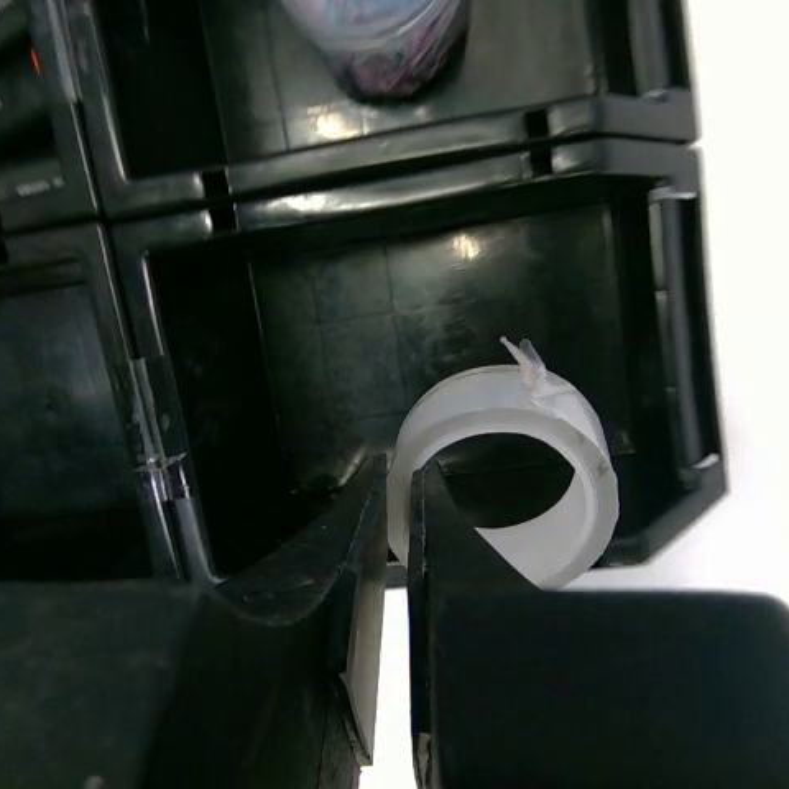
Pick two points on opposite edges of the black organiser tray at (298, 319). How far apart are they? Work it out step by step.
Physical size ≈ 18.2 cm
Edge pixels: (142, 399), (709, 342)
Size in pixels = sqrt((709 - 142)^2 + (399 - 342)^2) = 570 px
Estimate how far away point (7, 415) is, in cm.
28.2
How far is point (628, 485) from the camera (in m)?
0.231
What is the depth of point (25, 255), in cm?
18.7
